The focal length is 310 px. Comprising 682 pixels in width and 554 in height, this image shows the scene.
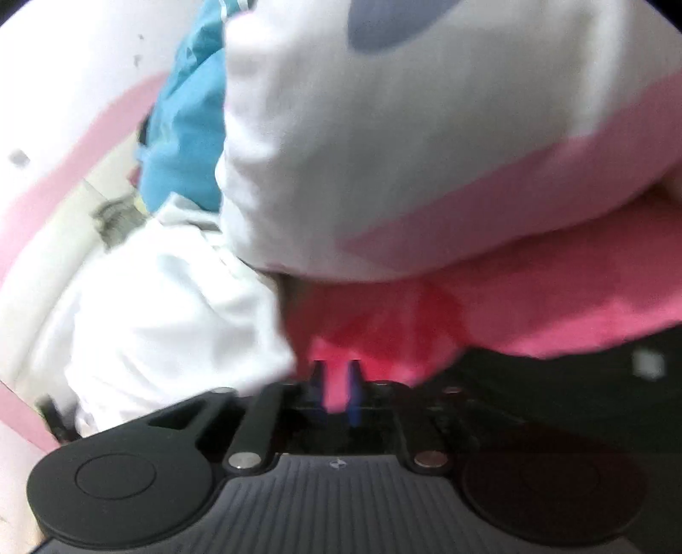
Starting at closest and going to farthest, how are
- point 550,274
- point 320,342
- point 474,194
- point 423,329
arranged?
point 474,194 → point 550,274 → point 423,329 → point 320,342

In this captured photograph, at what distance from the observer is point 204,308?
24.1 cm

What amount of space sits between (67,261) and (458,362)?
990 mm

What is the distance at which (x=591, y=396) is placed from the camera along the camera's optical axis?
0.343 ft

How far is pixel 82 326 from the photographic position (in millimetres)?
238

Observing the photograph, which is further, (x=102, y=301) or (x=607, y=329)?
(x=102, y=301)

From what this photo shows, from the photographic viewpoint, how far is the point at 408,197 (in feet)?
0.370

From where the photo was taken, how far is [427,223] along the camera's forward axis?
13.0 centimetres

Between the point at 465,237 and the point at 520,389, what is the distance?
0.258 ft

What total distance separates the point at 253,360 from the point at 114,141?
1022 millimetres

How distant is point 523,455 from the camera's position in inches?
2.08

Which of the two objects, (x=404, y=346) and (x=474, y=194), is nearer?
(x=474, y=194)

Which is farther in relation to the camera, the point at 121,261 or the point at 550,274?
the point at 121,261

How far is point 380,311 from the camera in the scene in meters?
0.220

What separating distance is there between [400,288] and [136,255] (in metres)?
0.257

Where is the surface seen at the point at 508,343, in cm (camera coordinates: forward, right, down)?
(14.8, 8.8, 2.6)

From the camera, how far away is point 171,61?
900 mm

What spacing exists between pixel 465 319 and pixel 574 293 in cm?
6.6

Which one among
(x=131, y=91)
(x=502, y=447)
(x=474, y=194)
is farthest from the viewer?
(x=131, y=91)

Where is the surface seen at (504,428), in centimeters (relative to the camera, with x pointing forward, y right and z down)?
(6.3, 3.9, 3.1)

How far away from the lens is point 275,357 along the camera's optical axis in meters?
0.244

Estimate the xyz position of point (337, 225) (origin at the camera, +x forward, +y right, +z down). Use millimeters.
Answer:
(131, 0, -28)

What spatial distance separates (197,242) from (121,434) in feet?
0.846
